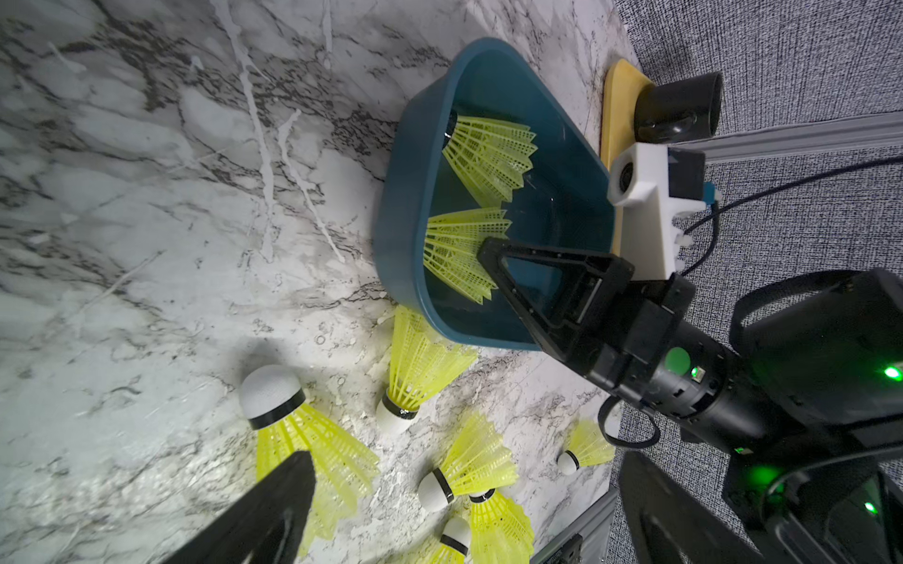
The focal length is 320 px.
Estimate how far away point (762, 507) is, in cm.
16.0
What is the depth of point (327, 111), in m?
0.175
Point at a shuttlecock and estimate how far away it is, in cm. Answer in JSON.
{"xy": [293, 427], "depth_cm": 15.4}
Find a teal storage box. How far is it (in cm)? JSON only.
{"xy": [559, 210], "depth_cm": 34.4}
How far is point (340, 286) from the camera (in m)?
0.193
